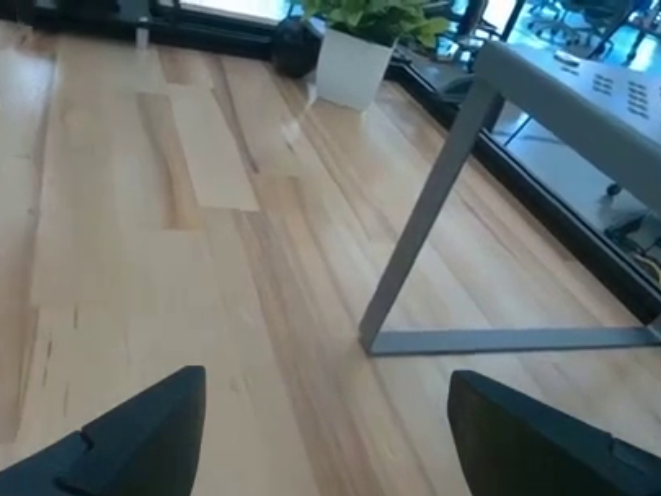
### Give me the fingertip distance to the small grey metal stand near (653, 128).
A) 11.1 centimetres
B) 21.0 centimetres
A)

